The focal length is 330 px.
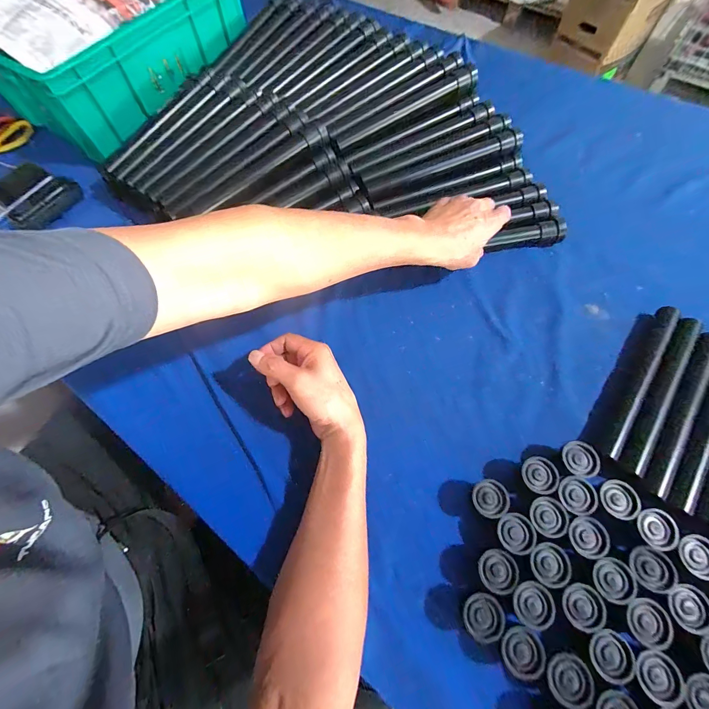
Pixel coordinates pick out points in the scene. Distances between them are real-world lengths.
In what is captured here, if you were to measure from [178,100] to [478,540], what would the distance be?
0.761m

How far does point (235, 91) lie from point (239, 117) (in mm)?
56

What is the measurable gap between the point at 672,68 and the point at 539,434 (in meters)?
2.025

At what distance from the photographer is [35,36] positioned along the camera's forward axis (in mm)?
495

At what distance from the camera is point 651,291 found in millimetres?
443

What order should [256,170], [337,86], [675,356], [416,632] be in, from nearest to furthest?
[416,632] < [675,356] < [256,170] < [337,86]

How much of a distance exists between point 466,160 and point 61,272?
52.9 cm

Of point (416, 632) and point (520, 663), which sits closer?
point (520, 663)

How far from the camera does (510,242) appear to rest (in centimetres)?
48.0

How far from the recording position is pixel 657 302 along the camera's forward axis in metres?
0.433

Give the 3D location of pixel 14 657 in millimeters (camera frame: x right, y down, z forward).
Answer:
(-189, 169, 186)

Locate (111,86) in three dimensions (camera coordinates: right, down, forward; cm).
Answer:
(-39.4, -43.4, 54.0)

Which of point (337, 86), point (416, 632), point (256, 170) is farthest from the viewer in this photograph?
point (337, 86)

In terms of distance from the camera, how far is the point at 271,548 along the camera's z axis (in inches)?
14.00

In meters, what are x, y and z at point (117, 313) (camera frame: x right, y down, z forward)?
(-0.141, -0.025, 0.199)

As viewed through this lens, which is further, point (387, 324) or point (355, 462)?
point (387, 324)

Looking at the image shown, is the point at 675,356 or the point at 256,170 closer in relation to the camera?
the point at 675,356

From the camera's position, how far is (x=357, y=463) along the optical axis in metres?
0.326

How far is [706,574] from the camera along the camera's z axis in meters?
0.293

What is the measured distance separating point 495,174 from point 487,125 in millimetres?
73

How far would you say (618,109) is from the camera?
0.588 m

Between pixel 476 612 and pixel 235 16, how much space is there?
97.3 centimetres

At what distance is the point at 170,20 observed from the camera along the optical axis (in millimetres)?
545
